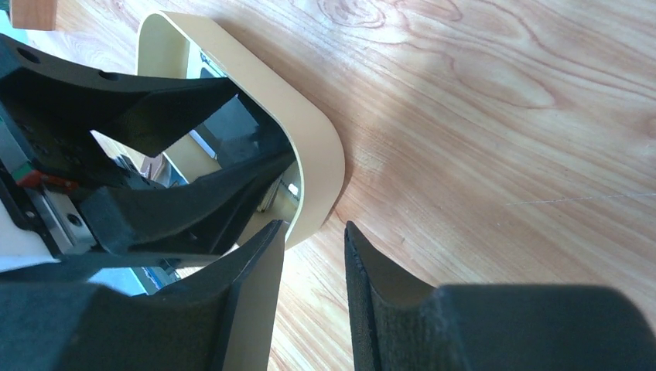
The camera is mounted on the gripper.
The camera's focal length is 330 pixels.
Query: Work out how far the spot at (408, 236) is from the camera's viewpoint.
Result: About 185 mm from the camera.
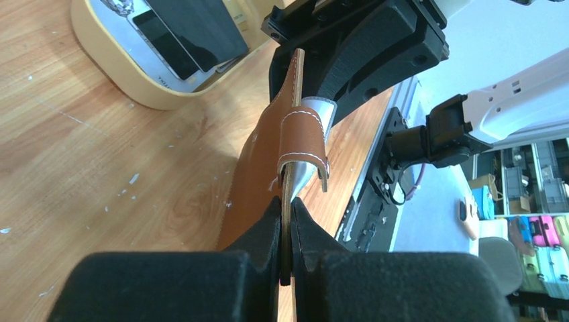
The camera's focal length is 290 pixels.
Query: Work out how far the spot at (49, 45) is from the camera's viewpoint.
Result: About 182 mm from the camera.
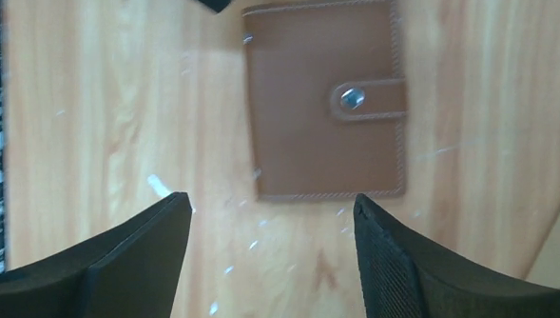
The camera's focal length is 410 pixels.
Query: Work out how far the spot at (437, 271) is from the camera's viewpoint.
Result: About 78 mm from the camera.
